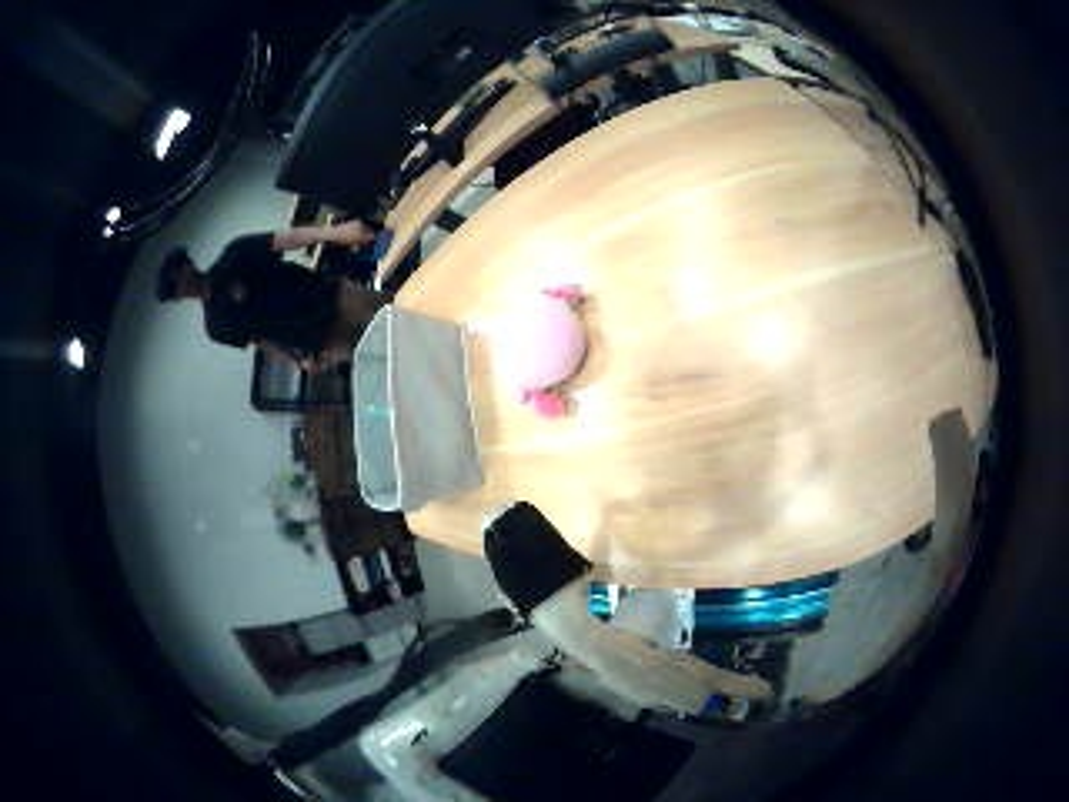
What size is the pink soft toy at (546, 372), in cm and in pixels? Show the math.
Actual size ≈ 14.4 cm
Edges: (536, 299), (552, 415)
Apparent size = sqrt((552 - 536)^2 + (415 - 299)^2) = 117 px
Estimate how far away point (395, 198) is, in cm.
80.1
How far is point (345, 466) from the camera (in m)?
1.827
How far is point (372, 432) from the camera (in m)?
0.499
